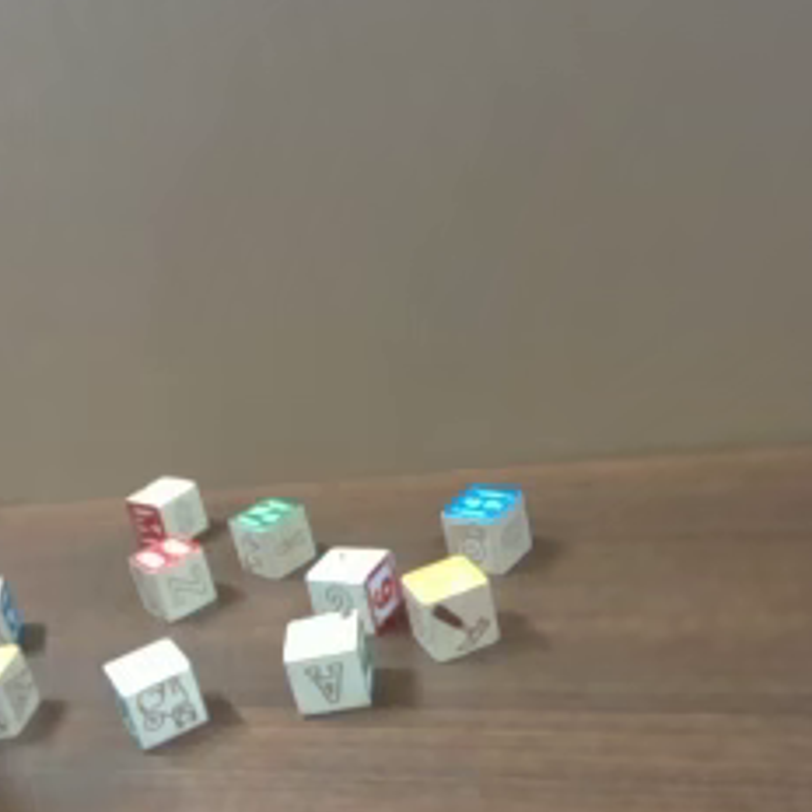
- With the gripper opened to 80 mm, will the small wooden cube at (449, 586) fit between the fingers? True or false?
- true
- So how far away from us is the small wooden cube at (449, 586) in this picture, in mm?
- 470 mm
